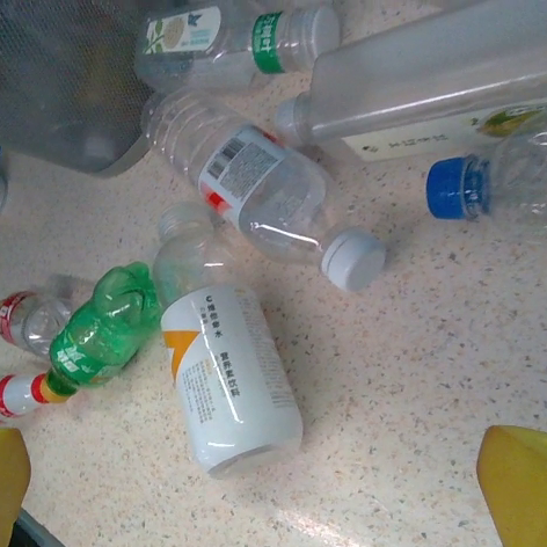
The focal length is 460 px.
wrist-cam fingertip alignment to the blue cap at column 445, row 179:
right by 9.3 cm; up by 2.1 cm
forward end effector travel left to the blue cap at column 445, row 179:
14.7 cm
sideways offset of the white bottle at column 241, row 414 from fingertips:
left by 0.4 cm
